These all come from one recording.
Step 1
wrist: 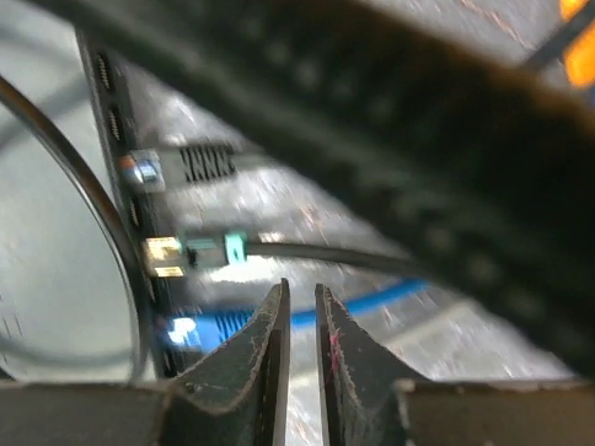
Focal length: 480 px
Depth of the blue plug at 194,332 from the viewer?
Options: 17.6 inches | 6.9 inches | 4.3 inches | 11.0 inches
6.9 inches
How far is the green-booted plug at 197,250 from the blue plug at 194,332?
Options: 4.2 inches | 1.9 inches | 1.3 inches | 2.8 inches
1.3 inches
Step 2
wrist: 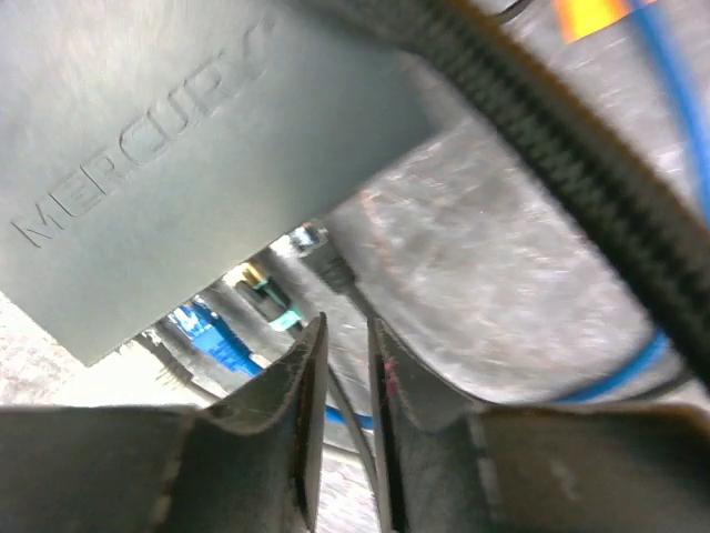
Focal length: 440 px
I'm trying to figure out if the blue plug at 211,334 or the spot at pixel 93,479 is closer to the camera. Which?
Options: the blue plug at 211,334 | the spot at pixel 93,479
the spot at pixel 93,479
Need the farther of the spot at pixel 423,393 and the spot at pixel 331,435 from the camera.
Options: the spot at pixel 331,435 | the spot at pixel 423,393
the spot at pixel 331,435
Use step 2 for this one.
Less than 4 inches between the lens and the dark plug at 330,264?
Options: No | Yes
No
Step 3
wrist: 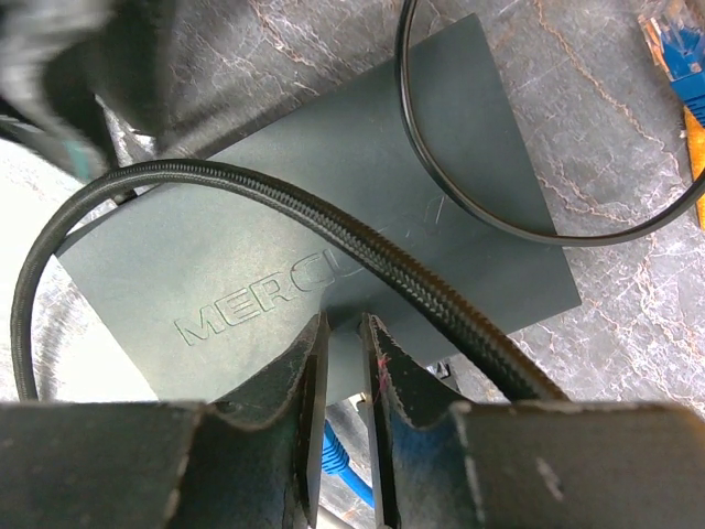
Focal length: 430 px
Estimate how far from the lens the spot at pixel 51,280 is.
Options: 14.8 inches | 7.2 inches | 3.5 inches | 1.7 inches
7.2 inches
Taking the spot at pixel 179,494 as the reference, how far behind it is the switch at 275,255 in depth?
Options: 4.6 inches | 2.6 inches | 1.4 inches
4.6 inches
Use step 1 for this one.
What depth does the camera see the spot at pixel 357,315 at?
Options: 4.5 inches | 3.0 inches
4.5 inches
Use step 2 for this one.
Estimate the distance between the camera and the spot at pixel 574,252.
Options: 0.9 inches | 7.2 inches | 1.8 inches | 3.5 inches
7.2 inches
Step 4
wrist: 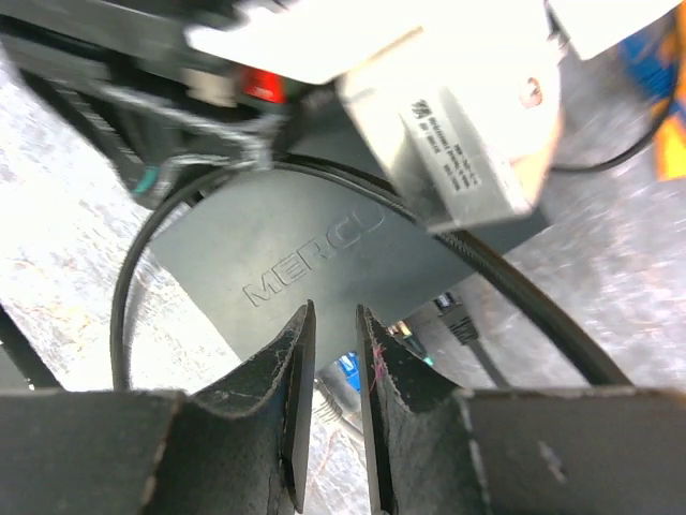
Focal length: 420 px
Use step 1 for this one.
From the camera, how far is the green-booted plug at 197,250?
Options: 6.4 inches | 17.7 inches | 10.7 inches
6.4 inches
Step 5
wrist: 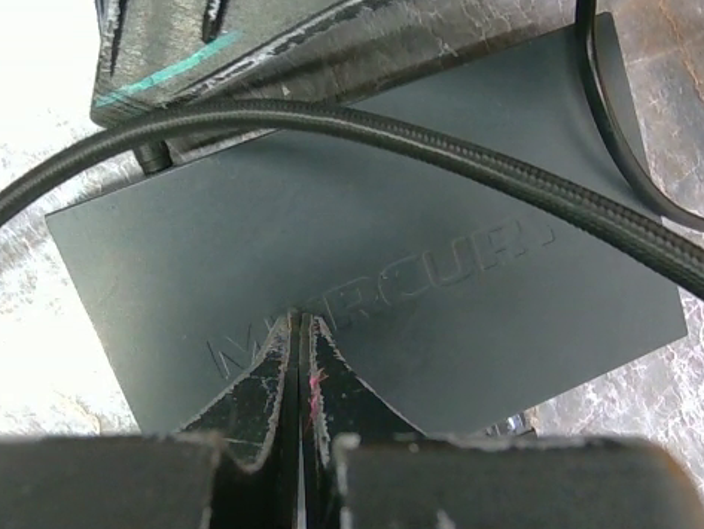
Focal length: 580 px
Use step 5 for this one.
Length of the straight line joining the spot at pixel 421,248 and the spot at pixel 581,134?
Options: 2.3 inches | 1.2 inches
2.3 inches
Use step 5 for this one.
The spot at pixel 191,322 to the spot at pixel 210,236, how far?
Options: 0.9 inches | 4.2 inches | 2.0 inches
0.9 inches
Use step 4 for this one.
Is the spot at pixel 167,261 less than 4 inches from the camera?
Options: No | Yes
No
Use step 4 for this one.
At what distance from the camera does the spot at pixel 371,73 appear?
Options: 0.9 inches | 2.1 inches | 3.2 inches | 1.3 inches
3.2 inches
